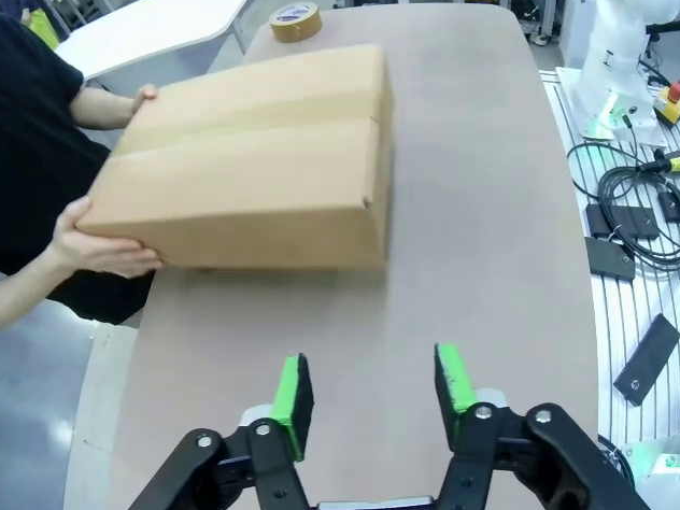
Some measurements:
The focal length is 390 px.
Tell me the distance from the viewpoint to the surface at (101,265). Its depth is about 0.401 m.
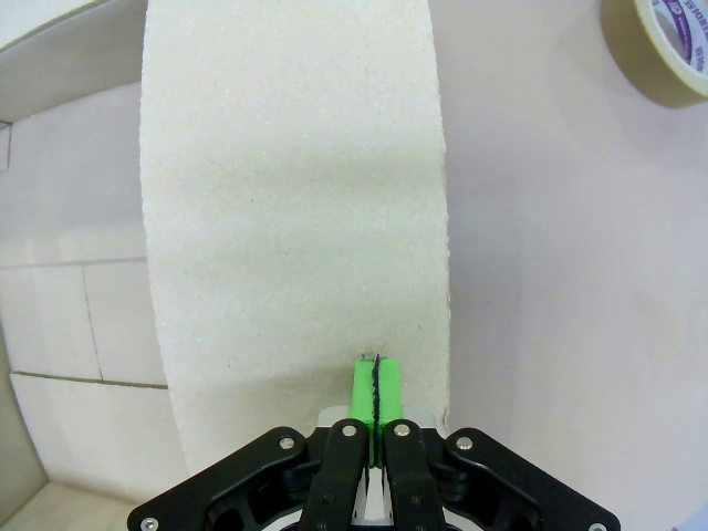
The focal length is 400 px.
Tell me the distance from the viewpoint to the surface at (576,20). Its depth is about 0.216 m.
